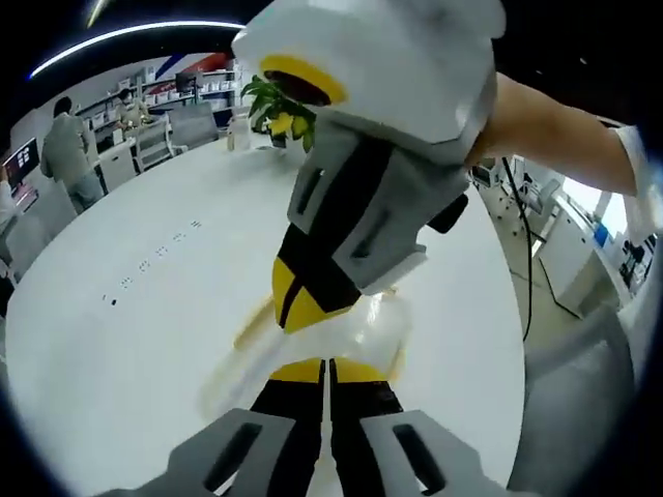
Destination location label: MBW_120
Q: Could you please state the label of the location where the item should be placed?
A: The destination location label is MBW_120.
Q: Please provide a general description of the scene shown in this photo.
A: The photo shows a wide-angle view of a table in a busy indoor workspace, with gripper jaws at the bottom edge and a second gripper device extending over the table. A blurred, pale item with yellowish edges lies on the table beneath the devices. Chairs, shelves, a plant and a standing person are visible in the background.
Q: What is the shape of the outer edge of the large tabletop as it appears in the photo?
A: The outer edge of the tabletop appears rounded.
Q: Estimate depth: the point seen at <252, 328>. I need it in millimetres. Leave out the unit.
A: 226
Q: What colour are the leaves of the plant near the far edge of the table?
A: The leaves of the plant are green.
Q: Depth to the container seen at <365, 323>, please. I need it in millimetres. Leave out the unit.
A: 249
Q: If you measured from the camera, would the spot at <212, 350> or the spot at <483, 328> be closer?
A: spot at <212, 350>
